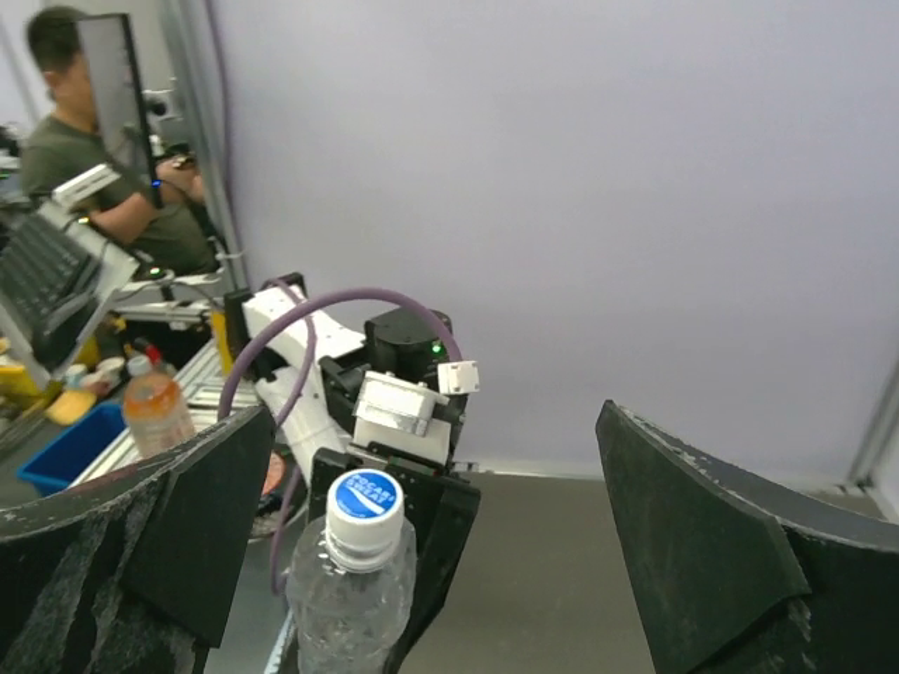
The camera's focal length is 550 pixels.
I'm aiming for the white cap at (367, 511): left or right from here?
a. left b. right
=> a
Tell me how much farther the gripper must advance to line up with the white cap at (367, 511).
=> 5 millimeters.
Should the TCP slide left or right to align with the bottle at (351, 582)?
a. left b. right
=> a
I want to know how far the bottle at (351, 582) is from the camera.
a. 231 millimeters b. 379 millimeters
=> a
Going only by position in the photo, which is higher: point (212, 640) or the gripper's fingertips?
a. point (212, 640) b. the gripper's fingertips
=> b
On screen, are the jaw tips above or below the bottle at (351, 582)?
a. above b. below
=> a
